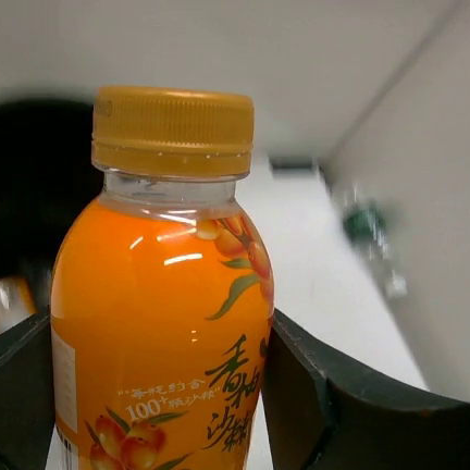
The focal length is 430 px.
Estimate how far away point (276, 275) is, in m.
0.71
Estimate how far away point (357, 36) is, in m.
0.61
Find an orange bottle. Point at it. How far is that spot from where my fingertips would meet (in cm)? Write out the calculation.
Where the fingertips would meet: at (162, 313), depth ≈ 14.9 cm
Orange bottle: at (162, 291), depth ≈ 9.4 cm
Forward = object depth − fingertip depth = 9.4 − 14.9 = -5.5 cm
Right of the fingertips ≈ 0.2 cm
Down from the fingertips ≈ -1.1 cm
Total distance = √(forward² + right² + down²) = √((-5.5)² + 0.2² + (-1.1)²) = 5.6 cm
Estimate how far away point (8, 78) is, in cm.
51.9
